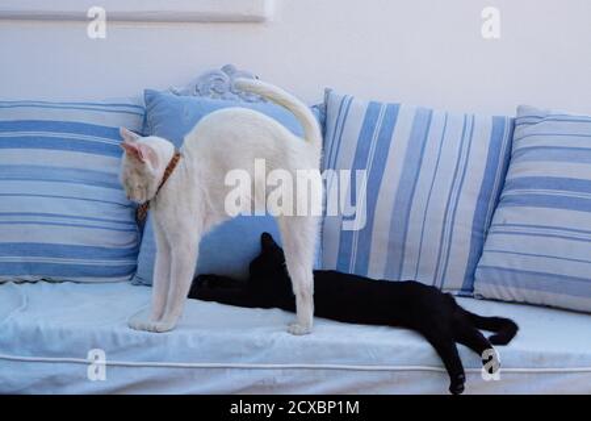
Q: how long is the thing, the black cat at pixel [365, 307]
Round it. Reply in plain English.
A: It measures roughly 2 ft.
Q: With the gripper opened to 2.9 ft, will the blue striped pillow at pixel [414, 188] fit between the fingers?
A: yes
